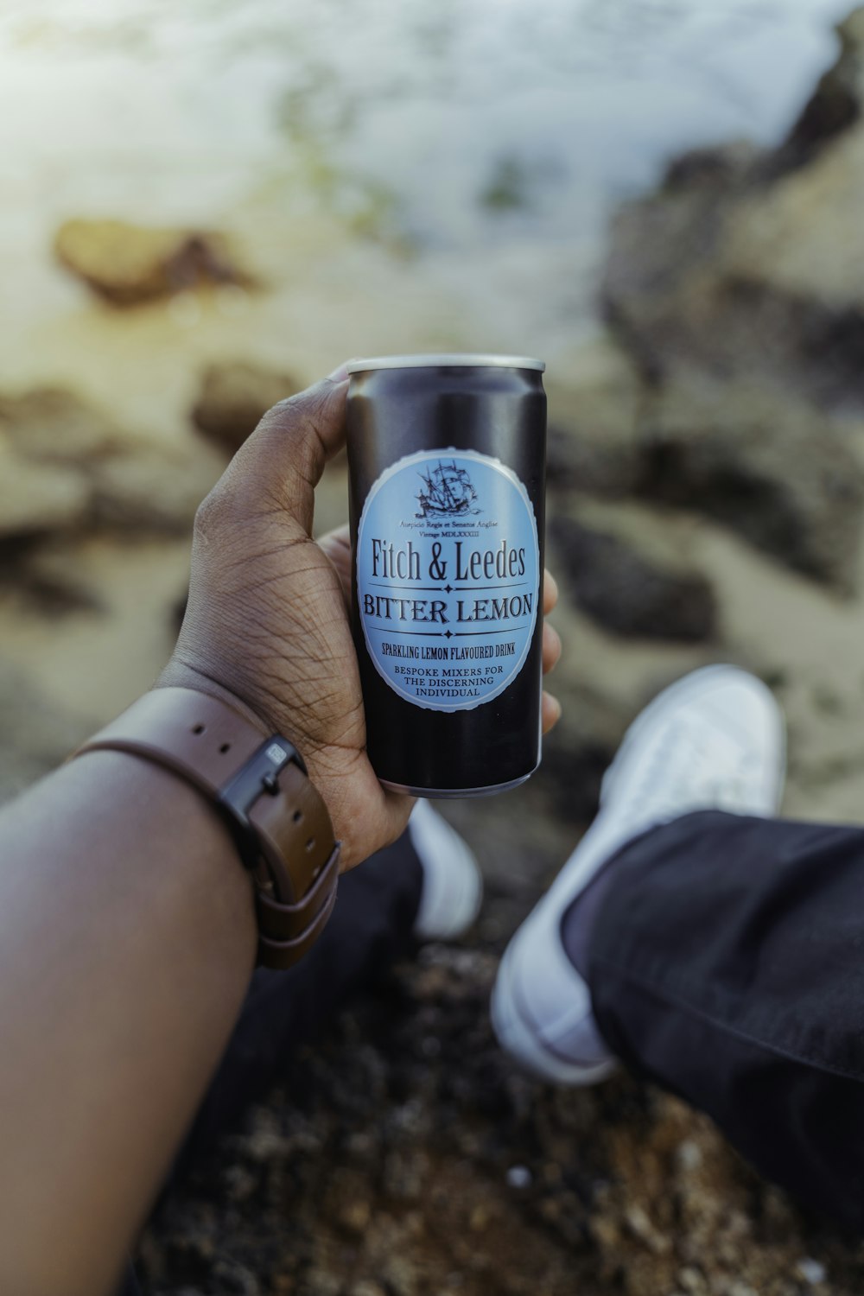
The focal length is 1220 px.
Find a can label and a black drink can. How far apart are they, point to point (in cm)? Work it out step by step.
Can label: pixel (447, 577), depth ≈ 32.9 cm
Black drink can: pixel (448, 565), depth ≈ 32.9 cm
Gap across the image ≈ 0.3 cm
Depth gap = 32.9 - 32.9 = 0.0 cm
Straight-line distance = √(gap across the image² + depth gap²) = √(0.3² + 0.0²) = 0.3 cm
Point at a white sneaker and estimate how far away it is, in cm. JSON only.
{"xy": [636, 798], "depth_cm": 57.5}
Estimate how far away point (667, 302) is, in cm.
84.3
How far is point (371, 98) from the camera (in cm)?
84.8
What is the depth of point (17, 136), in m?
0.78
